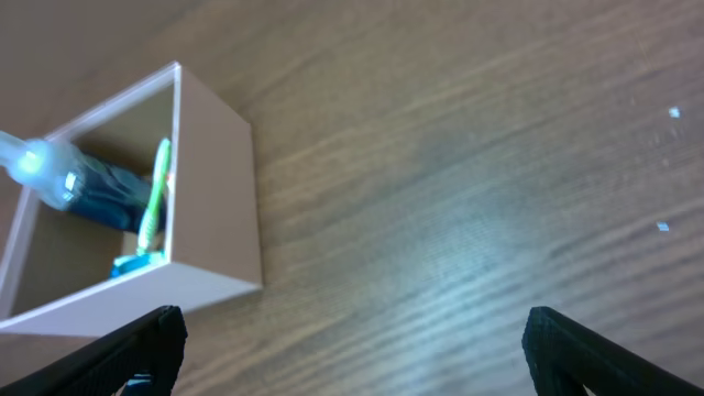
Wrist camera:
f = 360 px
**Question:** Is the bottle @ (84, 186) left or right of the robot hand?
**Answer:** Left

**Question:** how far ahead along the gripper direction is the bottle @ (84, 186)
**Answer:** 8.6 inches

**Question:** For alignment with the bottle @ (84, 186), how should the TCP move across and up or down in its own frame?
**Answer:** 9.4 inches to the left; 2.1 inches down

